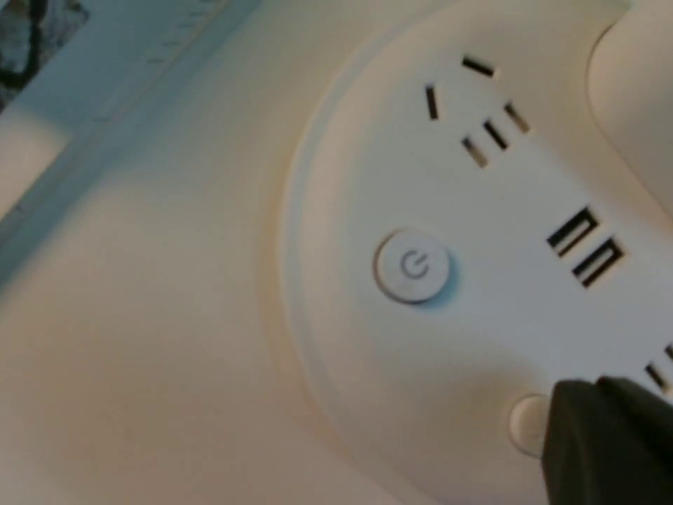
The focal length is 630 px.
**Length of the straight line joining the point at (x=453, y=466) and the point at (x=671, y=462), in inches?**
2.0 inches

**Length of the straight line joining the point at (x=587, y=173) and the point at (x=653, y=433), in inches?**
2.6 inches

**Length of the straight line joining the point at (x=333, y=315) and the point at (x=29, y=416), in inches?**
2.9 inches

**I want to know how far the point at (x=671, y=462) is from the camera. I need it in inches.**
3.3 inches

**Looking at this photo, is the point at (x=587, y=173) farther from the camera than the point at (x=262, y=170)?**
no

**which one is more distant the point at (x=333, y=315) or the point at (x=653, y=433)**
the point at (x=333, y=315)

